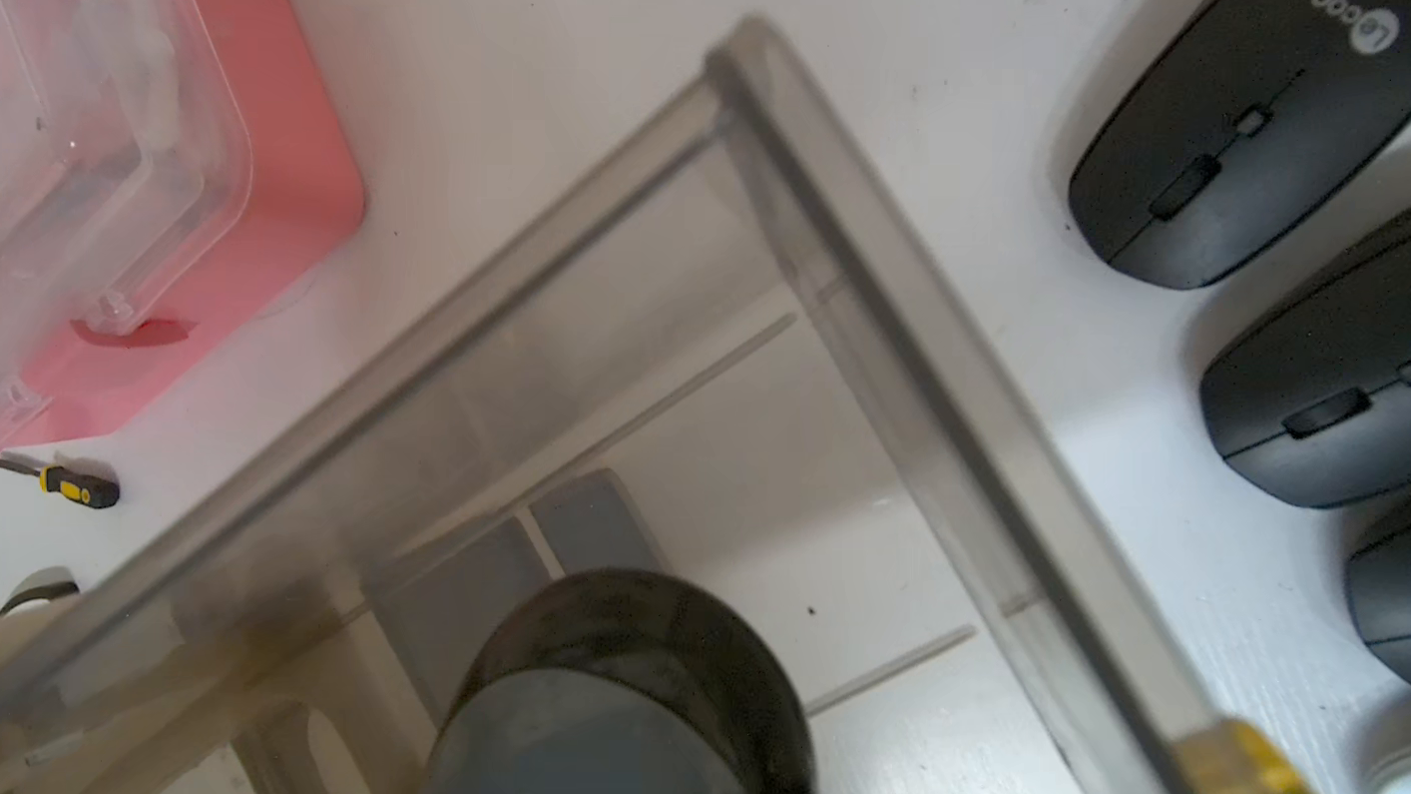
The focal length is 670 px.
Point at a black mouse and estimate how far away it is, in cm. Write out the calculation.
Location: (1317, 49)
Edges: (1192, 18), (1355, 172)
Size in pixels = √((1355 − 1192)² + (172 − 18)²) = 224 px
Actual size ≈ 5.6 cm
Distance from the camera = focal length × actual size ÷ size in pixels = 670 × 5.6 ÷ 224 = 16.7 cm
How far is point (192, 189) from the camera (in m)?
0.251
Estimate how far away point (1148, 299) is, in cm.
21.2
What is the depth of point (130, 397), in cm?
37.4
